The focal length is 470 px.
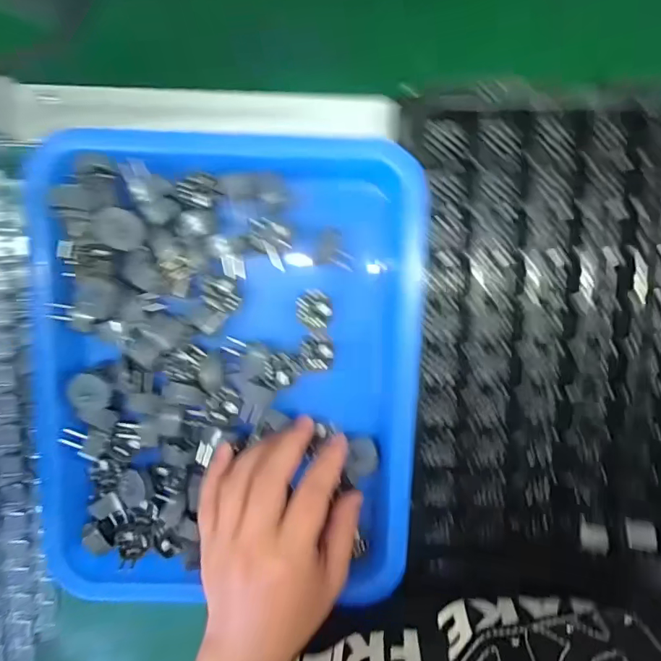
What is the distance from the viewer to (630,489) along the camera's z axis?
0.358 meters

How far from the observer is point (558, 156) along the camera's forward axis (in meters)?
0.324

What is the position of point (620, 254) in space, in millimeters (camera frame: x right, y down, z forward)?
(202, -53, 328)

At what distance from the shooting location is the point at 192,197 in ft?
1.054

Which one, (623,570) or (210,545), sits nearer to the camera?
(210,545)

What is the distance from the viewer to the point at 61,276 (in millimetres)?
320

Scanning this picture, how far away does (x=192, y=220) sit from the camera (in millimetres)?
321

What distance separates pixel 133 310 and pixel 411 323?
0.628 ft

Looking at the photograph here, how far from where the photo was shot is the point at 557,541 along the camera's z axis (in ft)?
1.163

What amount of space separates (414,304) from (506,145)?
12.7 centimetres

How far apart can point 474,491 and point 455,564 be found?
0.056 m

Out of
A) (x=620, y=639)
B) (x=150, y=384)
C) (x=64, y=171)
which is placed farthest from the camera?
(x=150, y=384)

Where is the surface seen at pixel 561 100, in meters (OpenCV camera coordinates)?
(0.157, -0.156, 0.320)

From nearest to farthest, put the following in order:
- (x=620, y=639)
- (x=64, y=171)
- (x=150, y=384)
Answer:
(x=620, y=639), (x=64, y=171), (x=150, y=384)

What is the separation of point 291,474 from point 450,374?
5.55 inches

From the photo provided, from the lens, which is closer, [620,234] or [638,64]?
[620,234]

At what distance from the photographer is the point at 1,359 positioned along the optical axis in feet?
0.956

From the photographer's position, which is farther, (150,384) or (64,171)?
(150,384)

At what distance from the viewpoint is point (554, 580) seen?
34.8 cm

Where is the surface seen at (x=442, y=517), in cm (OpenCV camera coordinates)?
(8.6, 14.3, 36.1)

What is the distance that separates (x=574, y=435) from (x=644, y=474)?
69 mm

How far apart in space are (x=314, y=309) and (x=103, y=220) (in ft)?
0.496

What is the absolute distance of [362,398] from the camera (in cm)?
35.2
